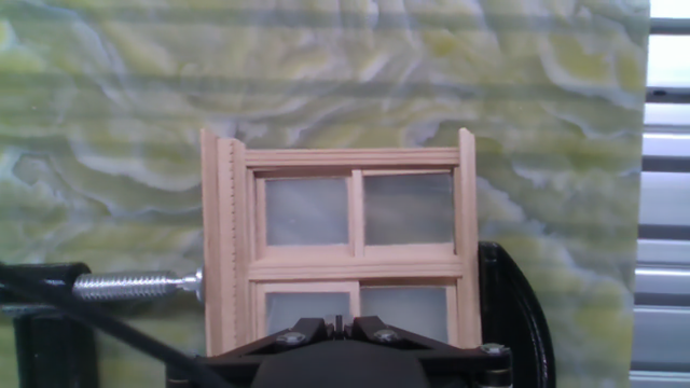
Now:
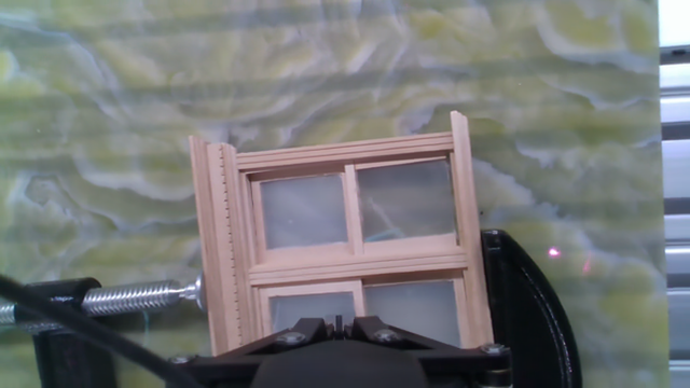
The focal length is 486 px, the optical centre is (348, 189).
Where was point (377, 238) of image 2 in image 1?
[379, 243]
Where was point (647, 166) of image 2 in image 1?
[627, 194]
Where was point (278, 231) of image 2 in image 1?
[279, 229]
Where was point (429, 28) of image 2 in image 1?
[441, 47]
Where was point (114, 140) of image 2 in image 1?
[116, 125]
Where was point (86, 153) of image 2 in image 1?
[84, 135]
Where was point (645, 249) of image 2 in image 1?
[618, 269]
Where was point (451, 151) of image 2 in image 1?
[456, 165]
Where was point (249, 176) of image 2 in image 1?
[256, 173]
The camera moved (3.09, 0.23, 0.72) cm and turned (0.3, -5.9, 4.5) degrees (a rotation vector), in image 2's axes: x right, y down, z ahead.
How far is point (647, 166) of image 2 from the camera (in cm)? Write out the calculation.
Match in image 1: (627, 194)
Lens distortion: small
Corrected for the turn = (627, 194) rotated by (-0.3, 5.9, -4.5) degrees = (698, 172)
Parallax in x = 698 - 647 = 51 px
Pixels from centre = 698 - 348 = 350 px
Depth = (focal length · move right - pixels from centre · move ahead) / parallax = (486 · 3.09 - 350 · 0.72) / 51 = (1501.74 - 252) / 51 = 1249.74 / 51 = 24.5 cm
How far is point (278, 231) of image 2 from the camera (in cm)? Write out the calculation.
Match in image 1: (279, 229)
Lens distortion: small
Corrected for the turn = (279, 229) rotated by (-0.3, 5.9, -4.5) degrees = (333, 234)
Parallax in x = 333 - 278 = 55 px
Pixels from centre = 333 - 348 = -15 px
Depth = (focal length · move right - pixels from centre · move ahead) / parallax = (486 · 3.09 - (-15) · 0.72) / 55 = (1501.74 - (-10.8)) / 55 = 1512.54 / 55 = 27.5 cm
